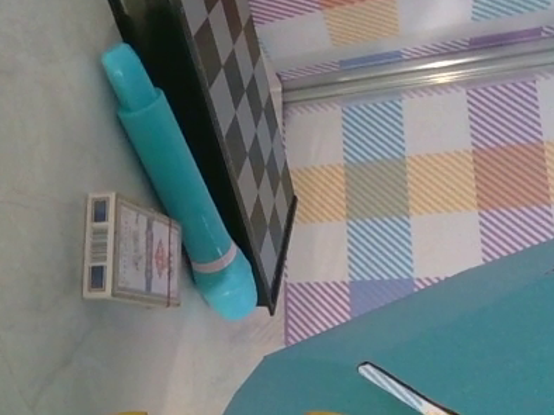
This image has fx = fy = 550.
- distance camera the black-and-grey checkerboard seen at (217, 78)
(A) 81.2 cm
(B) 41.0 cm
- (B)
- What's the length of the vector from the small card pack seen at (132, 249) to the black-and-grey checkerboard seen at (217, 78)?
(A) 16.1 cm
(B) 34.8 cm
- (A)
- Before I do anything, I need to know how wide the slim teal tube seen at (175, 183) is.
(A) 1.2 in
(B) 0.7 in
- (A)
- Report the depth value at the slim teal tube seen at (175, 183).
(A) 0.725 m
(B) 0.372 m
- (B)
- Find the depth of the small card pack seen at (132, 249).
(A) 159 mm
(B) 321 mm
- (B)
